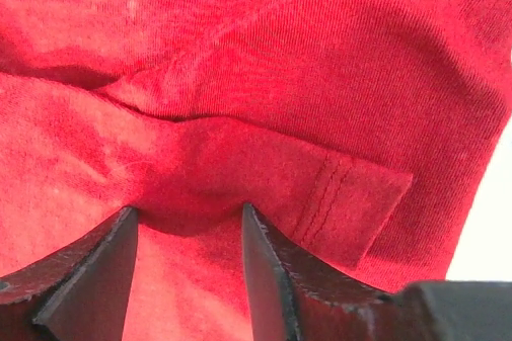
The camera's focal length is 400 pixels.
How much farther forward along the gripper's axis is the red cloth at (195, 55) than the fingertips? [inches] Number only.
0.9
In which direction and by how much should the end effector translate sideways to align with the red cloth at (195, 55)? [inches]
right by 0.1
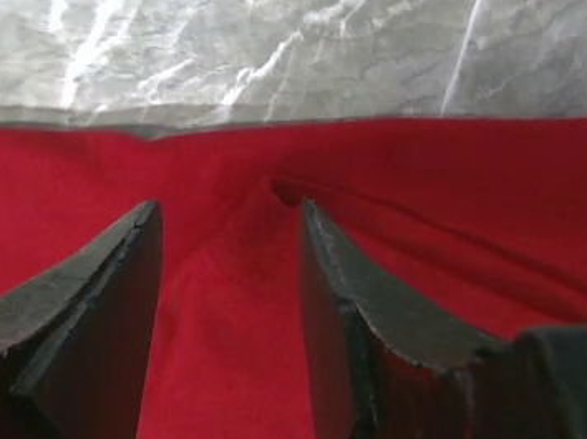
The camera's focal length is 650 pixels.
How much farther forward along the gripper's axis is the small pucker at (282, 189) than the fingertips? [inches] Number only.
1.0
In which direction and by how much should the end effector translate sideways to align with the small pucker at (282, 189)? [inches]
right by 0.6
